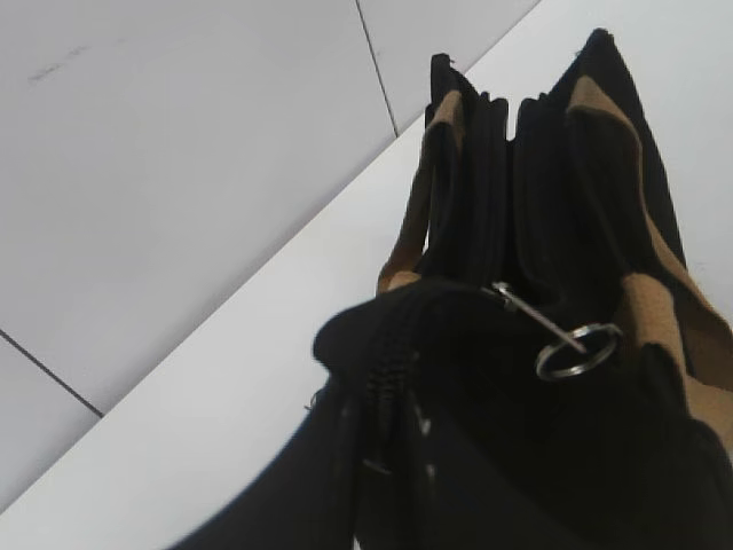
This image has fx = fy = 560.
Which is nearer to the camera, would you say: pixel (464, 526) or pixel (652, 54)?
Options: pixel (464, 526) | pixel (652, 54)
pixel (464, 526)
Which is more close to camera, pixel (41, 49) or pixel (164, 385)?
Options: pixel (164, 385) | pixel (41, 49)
pixel (41, 49)
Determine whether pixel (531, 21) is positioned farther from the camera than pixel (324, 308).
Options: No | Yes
Yes
